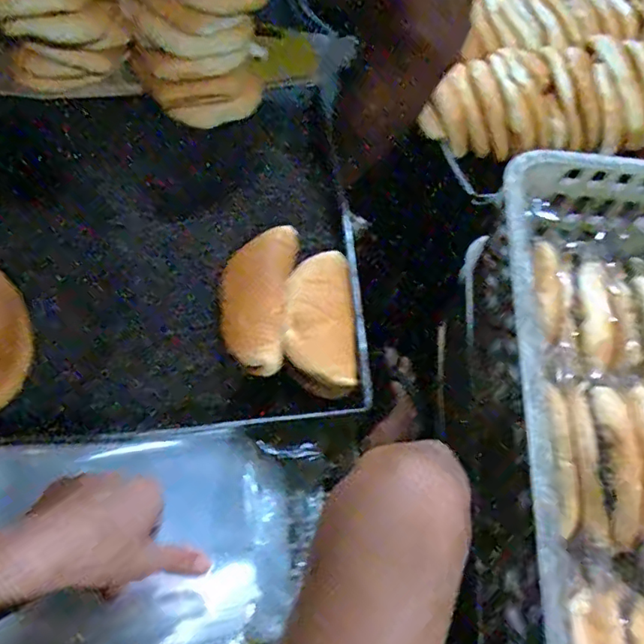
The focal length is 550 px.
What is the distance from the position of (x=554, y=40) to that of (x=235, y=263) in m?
0.64

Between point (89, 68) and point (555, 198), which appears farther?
point (89, 68)

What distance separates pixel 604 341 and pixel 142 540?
450mm

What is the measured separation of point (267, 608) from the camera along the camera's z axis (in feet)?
1.44

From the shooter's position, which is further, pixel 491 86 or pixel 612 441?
pixel 491 86

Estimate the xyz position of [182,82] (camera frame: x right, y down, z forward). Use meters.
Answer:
(-0.167, -0.286, 0.652)

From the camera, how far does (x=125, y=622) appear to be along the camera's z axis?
0.41 meters

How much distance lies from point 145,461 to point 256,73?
510mm

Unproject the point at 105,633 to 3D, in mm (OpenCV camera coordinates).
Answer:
(-159, 228, 399)

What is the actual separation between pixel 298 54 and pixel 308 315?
384 millimetres

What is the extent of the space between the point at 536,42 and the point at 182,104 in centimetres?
54.1

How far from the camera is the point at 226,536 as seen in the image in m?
0.48

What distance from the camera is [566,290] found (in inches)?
21.12

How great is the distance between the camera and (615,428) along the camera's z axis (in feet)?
1.53

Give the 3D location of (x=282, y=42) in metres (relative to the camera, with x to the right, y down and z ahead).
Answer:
(-0.050, -0.358, 0.697)

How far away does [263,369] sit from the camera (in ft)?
1.64

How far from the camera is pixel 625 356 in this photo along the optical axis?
531mm

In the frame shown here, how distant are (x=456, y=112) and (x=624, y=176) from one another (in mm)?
262

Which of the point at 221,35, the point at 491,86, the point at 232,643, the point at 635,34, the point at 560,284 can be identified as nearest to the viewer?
the point at 232,643

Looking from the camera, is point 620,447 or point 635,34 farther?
point 635,34

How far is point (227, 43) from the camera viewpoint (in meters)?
0.65

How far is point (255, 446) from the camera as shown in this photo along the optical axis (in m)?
0.50

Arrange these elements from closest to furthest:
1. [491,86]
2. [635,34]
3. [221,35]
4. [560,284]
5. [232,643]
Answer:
[232,643] → [560,284] → [221,35] → [491,86] → [635,34]
